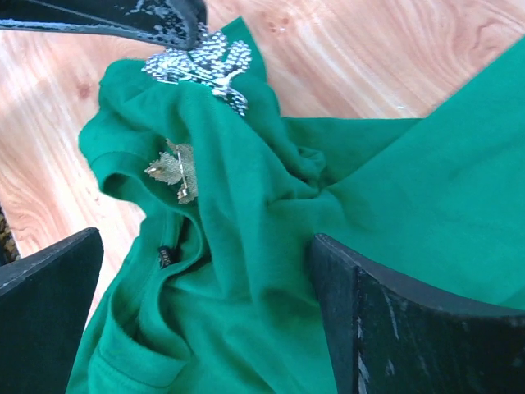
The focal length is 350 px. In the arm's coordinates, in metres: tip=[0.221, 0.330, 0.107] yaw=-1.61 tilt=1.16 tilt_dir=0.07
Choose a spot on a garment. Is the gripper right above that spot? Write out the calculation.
Garment: at (435, 190)
Going straight down, the gripper lands at: (225, 247)
Offset right in the picture ≈ 0.115 m
Offset up in the picture ≈ 0.033 m
Picture right, in the arm's axes = (cos(yaw), sin(yaw)) = (cos(-1.61), sin(-1.61)) = (-0.039, -0.999)
Picture up, in the arm's axes = (-sin(yaw), cos(yaw)) = (0.999, -0.039)
Move = offset right × picture right + offset up × picture up = 0.115 × (-0.039, -0.999) + 0.033 × (0.999, -0.039) = (0.028, -0.116) m
Goal = tip + move = (0.221, 0.330) + (0.028, -0.116) = (0.249, 0.214) m
Length of the move = √(0.028² + (-0.116)²) = 0.119 m
Lined up (within 0.02 m)? 0.119 ≥ 0.02, so no
